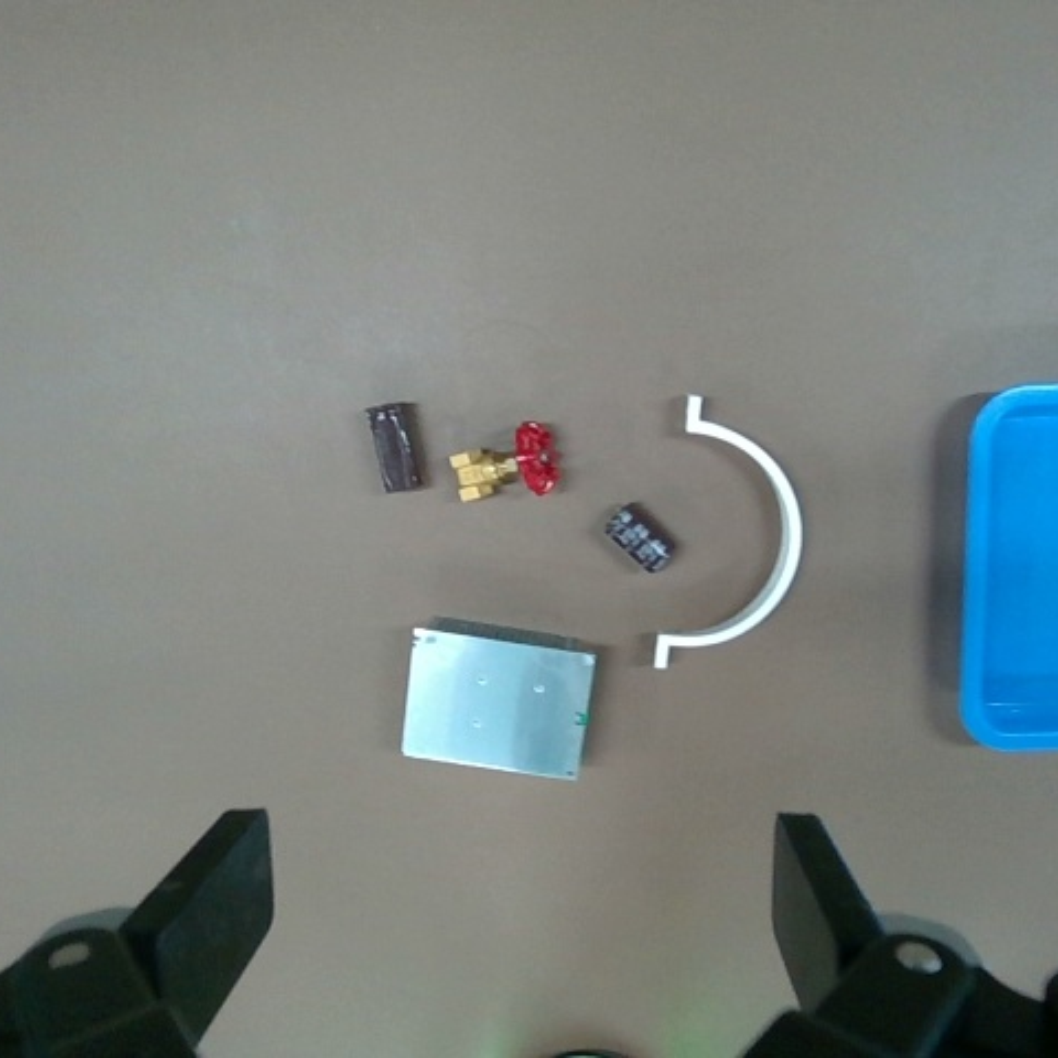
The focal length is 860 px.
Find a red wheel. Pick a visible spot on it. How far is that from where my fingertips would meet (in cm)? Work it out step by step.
Where the fingertips would meet: pixel (522, 861), depth ≈ 16.4 cm
Red wheel: pixel (536, 457), depth ≈ 58.5 cm
Ahead = object depth - fingertip depth = 58.5 - 16.4 = 42.1 cm
Right of the fingertips ≈ -1.6 cm
Down from the fingertips ≈ -11.8 cm
Distance = sqrt(ahead^2 + right^2 + down^2) = sqrt(42.1^2 + (-1.6)^2 + (-11.8)^2) = 43.8 cm
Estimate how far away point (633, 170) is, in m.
0.588
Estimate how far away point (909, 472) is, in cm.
61.9
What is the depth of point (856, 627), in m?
0.639
